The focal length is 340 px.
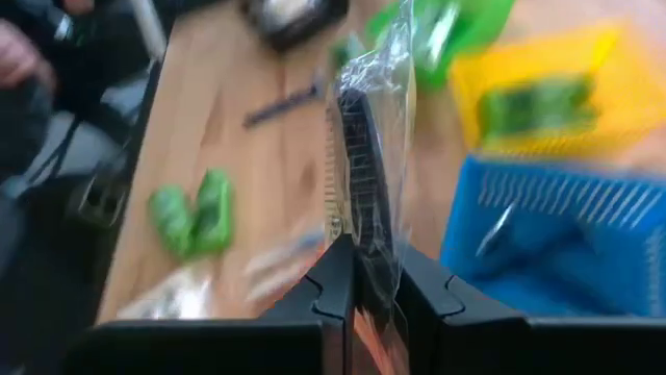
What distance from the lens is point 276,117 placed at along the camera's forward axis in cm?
44.3

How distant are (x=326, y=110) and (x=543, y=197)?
0.26 meters

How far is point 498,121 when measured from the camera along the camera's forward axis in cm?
32.1

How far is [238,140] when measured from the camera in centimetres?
44.1

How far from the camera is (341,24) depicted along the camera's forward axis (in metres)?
0.50

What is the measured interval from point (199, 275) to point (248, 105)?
0.788ft

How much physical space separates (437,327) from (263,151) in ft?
1.25

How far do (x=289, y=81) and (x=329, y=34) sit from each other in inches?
3.92

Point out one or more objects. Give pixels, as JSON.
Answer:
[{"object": "clear-wrapped black comb", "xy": [366, 176]}]

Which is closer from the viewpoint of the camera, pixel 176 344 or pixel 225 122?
pixel 176 344

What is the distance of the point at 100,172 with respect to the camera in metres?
0.43

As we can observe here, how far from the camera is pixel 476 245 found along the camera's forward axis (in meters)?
0.28

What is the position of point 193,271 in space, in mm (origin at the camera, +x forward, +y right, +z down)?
(348, -152, 86)

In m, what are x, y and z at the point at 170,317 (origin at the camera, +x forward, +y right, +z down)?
(0.314, -0.159, 0.121)

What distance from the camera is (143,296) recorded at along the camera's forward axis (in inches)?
14.18

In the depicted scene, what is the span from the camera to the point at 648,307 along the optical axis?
216 mm

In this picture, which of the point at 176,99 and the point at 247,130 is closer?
the point at 247,130

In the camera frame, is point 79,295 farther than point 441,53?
Yes
